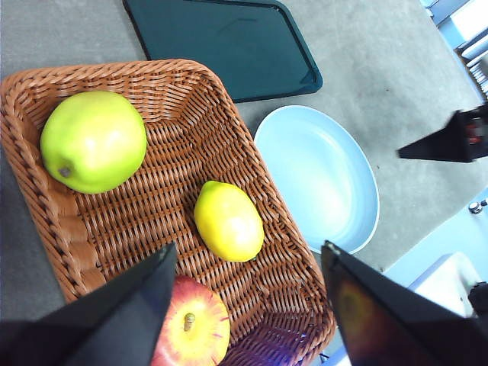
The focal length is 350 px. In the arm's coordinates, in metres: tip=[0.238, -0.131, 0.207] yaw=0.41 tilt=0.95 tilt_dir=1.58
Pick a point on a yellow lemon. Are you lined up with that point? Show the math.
Yellow lemon: pixel (229, 220)
Where the gripper would land if lowered vertically: (135, 316)
Offset right in the image ≈ 0.053 m
Offset up in the image ≈ 0.072 m
Image right, in the arm's axes = (cos(yaw), sin(yaw)) = (cos(0.41), sin(0.41)) = (0.917, 0.399)
Image up, in the arm's axes = (-sin(yaw), cos(yaw)) = (-0.399, 0.917)
Move = offset right × image right + offset up × image up = 0.053 × (0.917, 0.399) + 0.072 × (-0.399, 0.917) = (0.020, 0.087) m
New position = tip + move = (0.238, -0.131) + (0.020, 0.087) = (0.258, -0.044) m
Distance to move = √(0.020² + 0.087²) = 0.089 m
Lined up (within 0.02 m)? 0.089 ≥ 0.02, so no
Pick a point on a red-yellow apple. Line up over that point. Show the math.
Red-yellow apple: pixel (191, 331)
Where the gripper would land if lowered vertically: (135, 316)
Offset right in the image ≈ 0.022 m
Offset up in the image ≈ -0.016 m
Image right, in the arm's axes = (cos(yaw), sin(yaw)) = (cos(0.41), sin(0.41)) = (0.917, 0.399)
Image up, in the arm's axes = (-sin(yaw), cos(yaw)) = (-0.399, 0.917)
Move = offset right × image right + offset up × image up = 0.022 × (0.917, 0.399) + (-0.016) × (-0.399, 0.917) = (0.027, -0.006) m
New position = tip + move = (0.238, -0.131) + (0.027, -0.006) = (0.265, -0.137) m
Distance to move = √(0.027² + (-0.006)²) = 0.028 m
Lined up to begin with (within 0.02 m)? 0.028 ≥ 0.02, so no
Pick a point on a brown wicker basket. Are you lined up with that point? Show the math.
Brown wicker basket: pixel (190, 145)
Where the gripper would land if lowered vertically: (135, 316)
Offset right in the image ≈ 0.028 m
Offset up in the image ≈ 0.173 m
Image right, in the arm's axes = (cos(yaw), sin(yaw)) = (cos(0.41), sin(0.41)) = (0.917, 0.399)
Image up, in the arm's axes = (-sin(yaw), cos(yaw)) = (-0.399, 0.917)
Move = offset right × image right + offset up × image up = 0.028 × (0.917, 0.399) + 0.173 × (-0.399, 0.917) = (-0.043, 0.170) m
New position = tip + move = (0.238, -0.131) + (-0.043, 0.170) = (0.195, 0.039) m
Distance to move = √((-0.043)² + 0.170²) = 0.175 m
Lined up (within 0.02 m)? 0.175 ≥ 0.02, so no
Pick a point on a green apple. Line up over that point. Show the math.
Green apple: pixel (94, 142)
Where the gripper would land if lowered vertically: (135, 316)
Offset right in the image ≈ -0.063 m
Offset up in the image ≈ 0.104 m
Image right, in the arm's axes = (cos(yaw), sin(yaw)) = (cos(0.41), sin(0.41)) = (0.917, 0.399)
Image up, in the arm's axes = (-sin(yaw), cos(yaw)) = (-0.399, 0.917)
Move = offset right × image right + offset up × image up = -0.063 × (0.917, 0.399) + 0.104 × (-0.399, 0.917) = (-0.099, 0.070) m
New position = tip + move = (0.238, -0.131) + (-0.099, 0.070) = (0.139, -0.061) m
Distance to move = √((-0.099)² + 0.070²) = 0.121 m
Lined up to begin with (within 0.02 m)? 0.121 ≥ 0.02, so no
